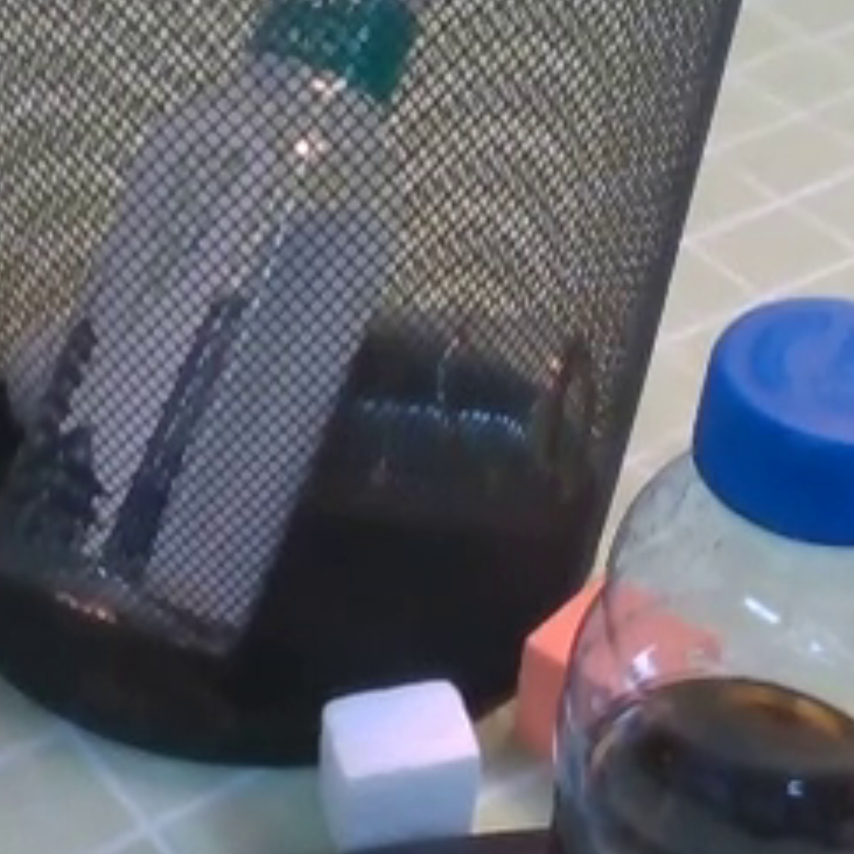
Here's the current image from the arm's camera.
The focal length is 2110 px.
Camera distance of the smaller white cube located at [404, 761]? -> Roughly 48.6 cm.
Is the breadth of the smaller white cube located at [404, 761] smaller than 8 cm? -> yes
